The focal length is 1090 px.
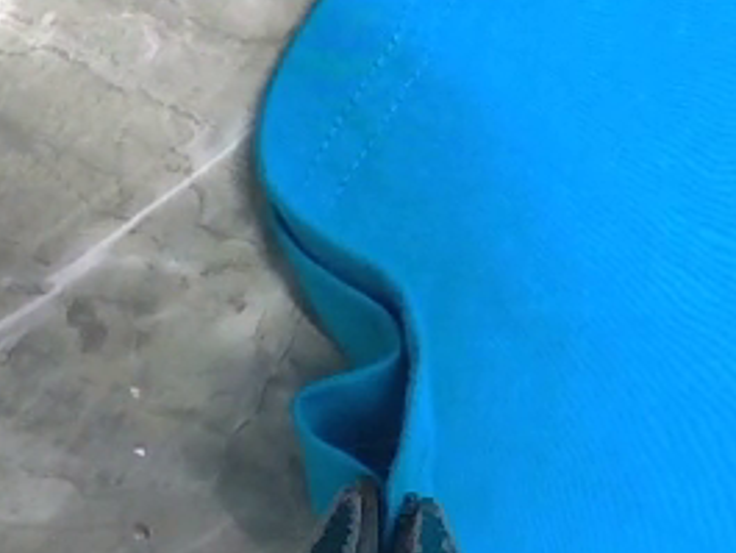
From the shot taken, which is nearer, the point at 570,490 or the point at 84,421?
the point at 84,421

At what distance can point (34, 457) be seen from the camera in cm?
17.0

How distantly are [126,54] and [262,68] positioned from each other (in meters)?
0.021

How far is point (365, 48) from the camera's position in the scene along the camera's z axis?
177 millimetres

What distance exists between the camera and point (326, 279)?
0.591 feet

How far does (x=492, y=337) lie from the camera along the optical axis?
0.676 feet

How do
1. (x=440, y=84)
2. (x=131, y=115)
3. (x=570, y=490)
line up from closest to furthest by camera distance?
(x=131, y=115), (x=440, y=84), (x=570, y=490)

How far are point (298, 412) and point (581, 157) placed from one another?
0.241ft

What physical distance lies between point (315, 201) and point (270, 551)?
65mm

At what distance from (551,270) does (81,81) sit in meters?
0.094

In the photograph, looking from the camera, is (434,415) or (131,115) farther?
(434,415)

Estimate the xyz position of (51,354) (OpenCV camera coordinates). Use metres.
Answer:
(-0.047, 0.012, 0.167)

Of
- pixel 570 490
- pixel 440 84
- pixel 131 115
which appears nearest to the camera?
pixel 131 115

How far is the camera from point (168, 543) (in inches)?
7.30

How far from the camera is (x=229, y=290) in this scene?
17.8 cm

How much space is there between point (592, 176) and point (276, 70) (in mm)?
68

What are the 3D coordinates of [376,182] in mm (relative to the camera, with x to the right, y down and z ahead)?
(2, -15, 184)

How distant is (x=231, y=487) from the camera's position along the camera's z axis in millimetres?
188

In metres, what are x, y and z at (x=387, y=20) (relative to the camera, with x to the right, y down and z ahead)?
(0.003, -0.040, 0.178)

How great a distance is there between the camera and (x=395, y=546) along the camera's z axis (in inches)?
4.80

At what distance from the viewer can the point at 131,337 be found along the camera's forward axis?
172 millimetres

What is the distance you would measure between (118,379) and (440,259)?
6.0 centimetres
